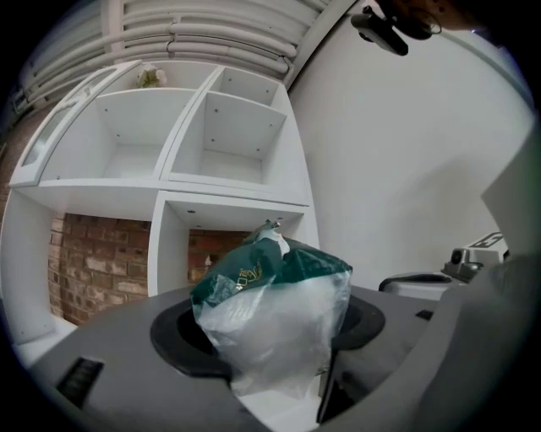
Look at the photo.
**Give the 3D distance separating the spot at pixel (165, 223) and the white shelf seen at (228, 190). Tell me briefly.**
4.7 in

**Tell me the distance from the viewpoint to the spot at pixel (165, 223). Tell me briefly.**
Somewhere near 6.8 in.

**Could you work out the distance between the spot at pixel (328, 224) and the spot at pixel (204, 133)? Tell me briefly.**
approx 27.2 in

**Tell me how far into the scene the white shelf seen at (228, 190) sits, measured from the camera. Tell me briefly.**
Roughly 8.1 in.

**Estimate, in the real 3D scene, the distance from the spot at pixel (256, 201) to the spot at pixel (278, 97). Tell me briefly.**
Approximately 22.5 in.

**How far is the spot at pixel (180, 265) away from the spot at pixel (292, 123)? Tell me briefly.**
About 20.3 in.

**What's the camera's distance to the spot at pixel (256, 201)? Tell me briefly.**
Roughly 8.7 in.

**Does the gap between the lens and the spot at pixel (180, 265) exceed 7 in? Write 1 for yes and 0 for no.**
1

